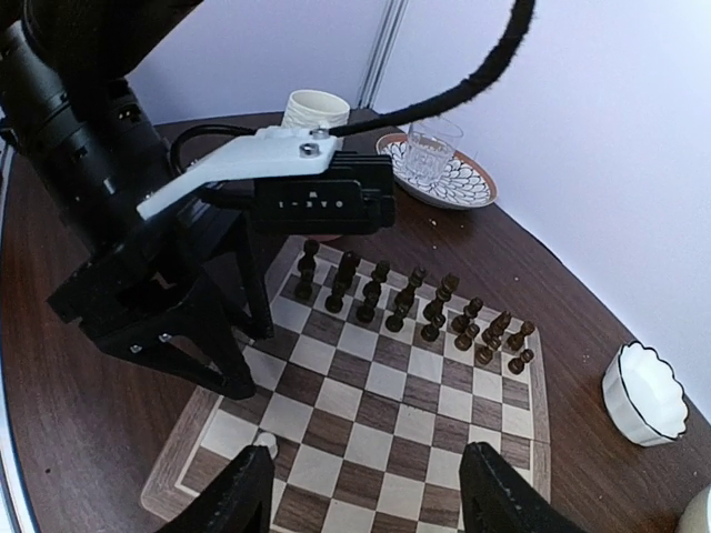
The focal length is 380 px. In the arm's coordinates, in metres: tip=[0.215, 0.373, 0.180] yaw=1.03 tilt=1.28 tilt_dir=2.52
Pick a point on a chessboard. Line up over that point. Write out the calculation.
Chessboard: pixel (373, 410)
Spot straight below the gripper: below the picture
Offset right in the picture: about 0.047 m
Offset up in the picture: about 0.094 m
Picture right, in the arm's axes = (cos(yaw), sin(yaw)) = (cos(1.03), sin(1.03)) = (0.515, 0.857)
Picture up, in the arm's axes = (-sin(yaw), cos(yaw)) = (-0.857, 0.515)
Move = offset right * picture right + offset up * picture up = 0.047 * (0.515, 0.857) + 0.094 * (-0.857, 0.515) = (-0.056, 0.089) m
Goal = tip + move = (0.215, 0.373) + (-0.056, 0.089) = (0.159, 0.462) m
Distance to move = sqrt((-0.056)^2 + 0.089^2) = 0.105 m
Already lined up (within 0.02 m)? 0.105 >= 0.02, so no
